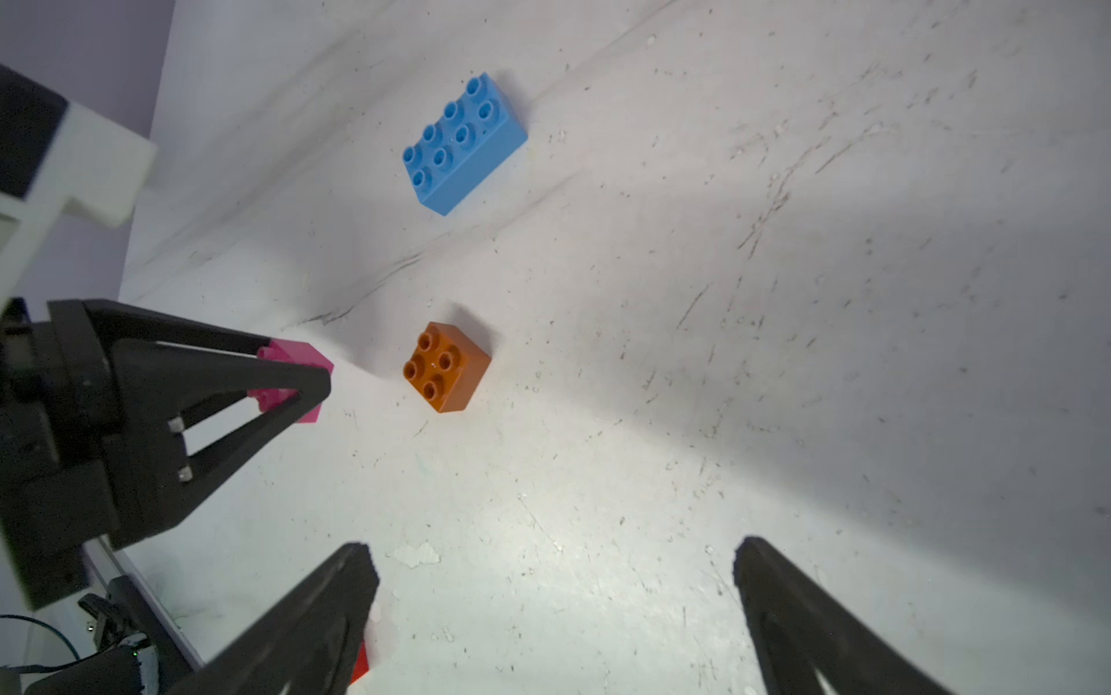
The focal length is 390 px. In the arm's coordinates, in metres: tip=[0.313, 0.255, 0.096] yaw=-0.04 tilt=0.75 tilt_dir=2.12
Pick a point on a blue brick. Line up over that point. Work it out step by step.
Blue brick: at (460, 148)
Where the gripper would land: (636, 494)
Error right in the image ≈ -0.080 m
Error up in the image ≈ 0.155 m
Image right, in the arm's axes = (cos(yaw), sin(yaw)) = (cos(-0.04), sin(-0.04)) = (0.999, -0.040)
Image up, in the arm's axes = (-sin(yaw), cos(yaw)) = (0.040, 0.999)
Move = error right × image right + error up × image up = -0.080 × (0.999, -0.040) + 0.155 × (0.040, 0.999) = (-0.074, 0.158) m
Target = tip + move = (0.313, 0.255) + (-0.074, 0.158) = (0.239, 0.413) m
Length of the move = √((-0.074)² + 0.158²) = 0.174 m
Lined up already (within 0.02 m)? 0.174 ≥ 0.02, so no
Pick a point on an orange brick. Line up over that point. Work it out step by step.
Orange brick: at (445, 368)
Where the gripper would land: (636, 494)
Error right in the image ≈ -0.087 m
Error up in the image ≈ 0.051 m
Image right, in the arm's axes = (cos(yaw), sin(yaw)) = (cos(-0.04), sin(-0.04)) = (0.999, -0.040)
Image up, in the arm's axes = (-sin(yaw), cos(yaw)) = (0.040, 0.999)
Move = error right × image right + error up × image up = -0.087 × (0.999, -0.040) + 0.051 × (0.040, 0.999) = (-0.085, 0.054) m
Target = tip + move = (0.313, 0.255) + (-0.085, 0.054) = (0.228, 0.309) m
Length of the move = √((-0.085)² + 0.054²) = 0.101 m
Lined up already (within 0.02 m)? 0.101 ≥ 0.02, so no
